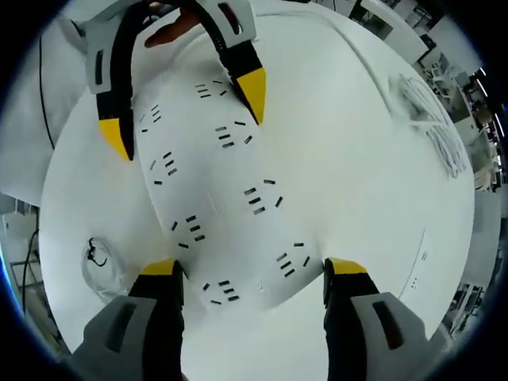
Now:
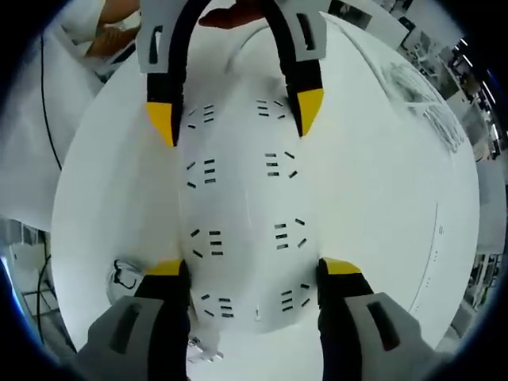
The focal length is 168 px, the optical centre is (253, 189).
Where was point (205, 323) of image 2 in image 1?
hidden
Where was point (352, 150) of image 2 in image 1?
[333, 160]
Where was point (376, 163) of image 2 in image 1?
[360, 177]
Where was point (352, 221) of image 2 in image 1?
[320, 236]
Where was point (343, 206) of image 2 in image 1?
[311, 219]
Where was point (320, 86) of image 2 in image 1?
moved
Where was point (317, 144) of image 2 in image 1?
[294, 149]
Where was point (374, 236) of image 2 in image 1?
[343, 255]
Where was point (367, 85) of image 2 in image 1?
[368, 92]
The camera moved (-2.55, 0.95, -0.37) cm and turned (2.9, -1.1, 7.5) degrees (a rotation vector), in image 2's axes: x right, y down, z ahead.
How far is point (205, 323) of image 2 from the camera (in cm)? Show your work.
Same point in image 1: hidden, so can't triangulate
Depth by eye ≈ 8.9 cm
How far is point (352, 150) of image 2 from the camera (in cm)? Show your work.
Same point in image 1: (333, 160)
Lens distortion: too large to triangulate
Depth by eye ≈ 14.2 cm
